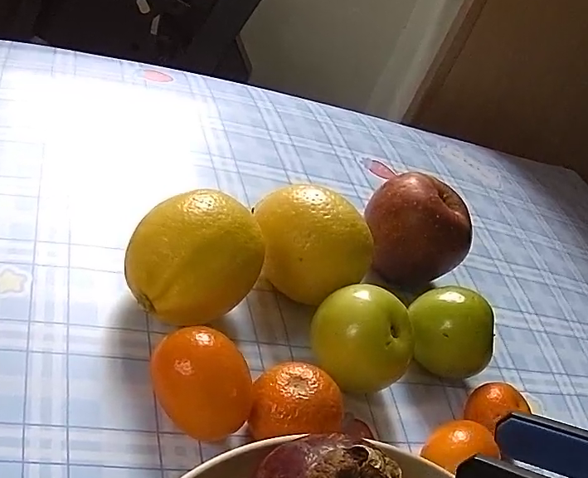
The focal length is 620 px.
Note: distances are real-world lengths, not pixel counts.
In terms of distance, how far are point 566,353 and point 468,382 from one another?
0.371 ft

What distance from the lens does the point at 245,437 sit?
0.748 ft

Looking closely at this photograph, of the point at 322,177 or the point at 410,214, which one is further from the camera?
the point at 322,177

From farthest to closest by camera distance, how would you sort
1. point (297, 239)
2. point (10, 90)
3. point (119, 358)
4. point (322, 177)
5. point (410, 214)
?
point (322, 177) > point (10, 90) > point (410, 214) > point (297, 239) > point (119, 358)

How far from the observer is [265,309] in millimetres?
296

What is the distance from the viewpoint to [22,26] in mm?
1050

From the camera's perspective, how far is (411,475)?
0.225 metres

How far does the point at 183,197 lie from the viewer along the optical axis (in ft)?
0.824

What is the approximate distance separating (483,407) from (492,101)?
49.5cm

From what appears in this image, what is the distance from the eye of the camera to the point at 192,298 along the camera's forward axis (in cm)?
24.0

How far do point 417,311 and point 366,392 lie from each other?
2.16 inches

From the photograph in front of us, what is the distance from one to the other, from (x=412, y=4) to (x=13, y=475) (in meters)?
1.250

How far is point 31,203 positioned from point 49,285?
0.058 meters

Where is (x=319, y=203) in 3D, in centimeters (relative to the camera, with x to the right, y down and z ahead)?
(1.2, -1.6, 28.6)

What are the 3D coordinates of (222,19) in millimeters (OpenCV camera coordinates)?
(-105, -373, 1005)

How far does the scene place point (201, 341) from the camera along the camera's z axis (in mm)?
220

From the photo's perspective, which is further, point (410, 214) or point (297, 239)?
point (410, 214)

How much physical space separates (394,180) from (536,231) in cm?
22.5

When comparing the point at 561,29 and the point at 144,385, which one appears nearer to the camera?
the point at 144,385

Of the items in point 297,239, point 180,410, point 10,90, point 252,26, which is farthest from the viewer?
point 252,26

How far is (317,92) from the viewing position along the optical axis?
54.73 inches

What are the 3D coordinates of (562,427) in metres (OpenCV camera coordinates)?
(0.100, 0.063, 0.206)

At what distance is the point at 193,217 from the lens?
24.2 centimetres
